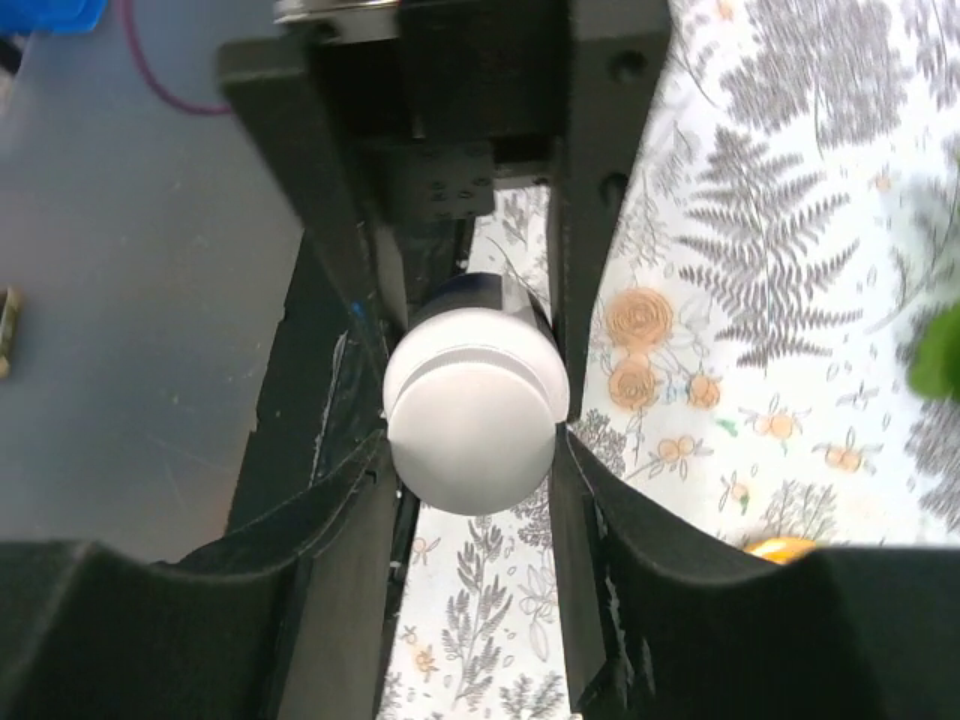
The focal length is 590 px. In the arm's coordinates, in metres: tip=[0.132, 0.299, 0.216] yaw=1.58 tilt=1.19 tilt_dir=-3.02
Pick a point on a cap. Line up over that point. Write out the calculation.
Cap: pixel (476, 425)
Where the gripper would land: (475, 442)
Offset right in the picture ≈ 0.005 m
Offset up in the picture ≈ 0.001 m
Picture right, in the arm's axes = (cos(yaw), sin(yaw)) = (cos(1.58), sin(1.58)) = (-0.009, 1.000)
Picture up, in the arm's axes = (-sin(yaw), cos(yaw)) = (-1.000, -0.009)
Move = offset right * picture right + offset up * picture up = 0.005 * (-0.009, 1.000) + 0.001 * (-1.000, -0.009) = (-0.001, 0.005) m
Target = tip + move = (0.132, 0.299) + (-0.001, 0.005) = (0.131, 0.304) m
Distance to move = sqrt((-0.001)^2 + 0.005^2) = 0.005 m
Lined up to begin with (within 0.02 m)? 0.005 < 0.02, so yes
